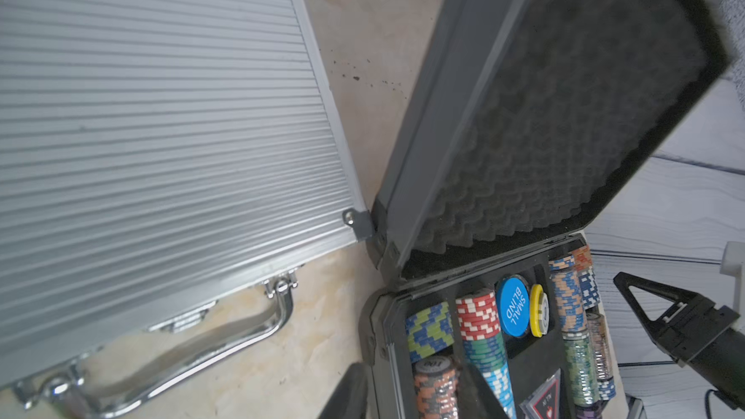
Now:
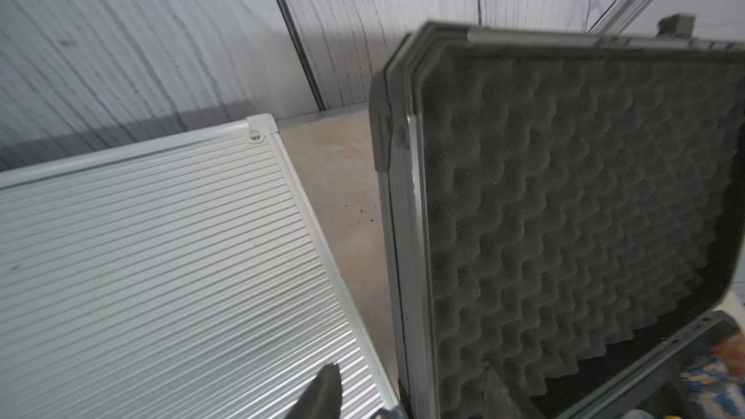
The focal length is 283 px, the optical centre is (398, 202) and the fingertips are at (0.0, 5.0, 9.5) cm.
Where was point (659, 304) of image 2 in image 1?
[553, 216]
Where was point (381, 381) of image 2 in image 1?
[355, 190]
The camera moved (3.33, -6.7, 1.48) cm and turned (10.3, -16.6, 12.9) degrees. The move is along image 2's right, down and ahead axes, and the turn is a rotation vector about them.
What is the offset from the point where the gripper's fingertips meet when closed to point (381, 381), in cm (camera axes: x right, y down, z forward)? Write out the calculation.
Same point in image 1: (355, 190)
Lens distortion: small, but non-square pixels can throw off triangulation
Depth by eye ≈ 15.4 cm
Right of the camera ≈ -1.0 cm
Down from the camera ≈ 9.1 cm
From the fingertips = (right, down, depth) − fingertips = (-1.0, 9.1, 15.4) − (0.0, 5.0, 9.5) = (-1.0, 4.1, 5.9) cm
Between the fingers? no
